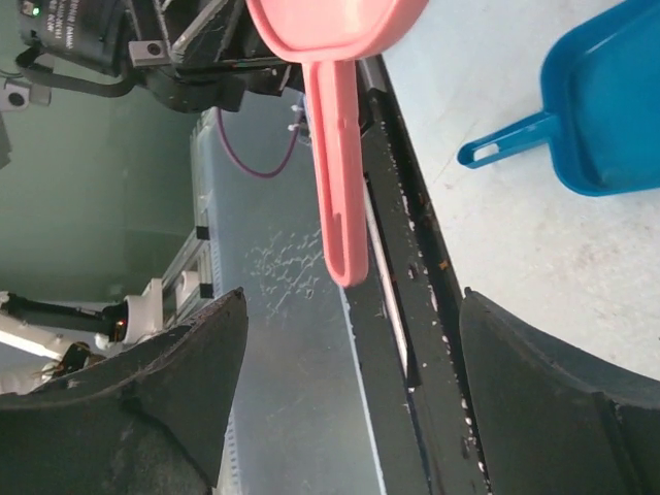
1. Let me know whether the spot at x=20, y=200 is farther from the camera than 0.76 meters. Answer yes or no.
Yes.
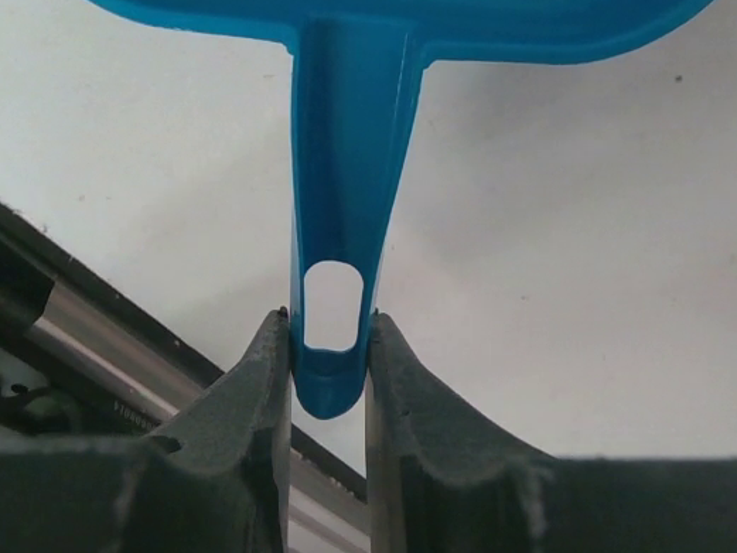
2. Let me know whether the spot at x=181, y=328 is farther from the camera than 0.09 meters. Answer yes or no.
Yes.
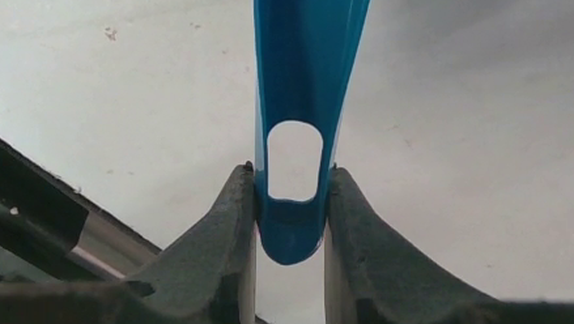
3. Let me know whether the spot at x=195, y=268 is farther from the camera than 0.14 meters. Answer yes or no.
No.
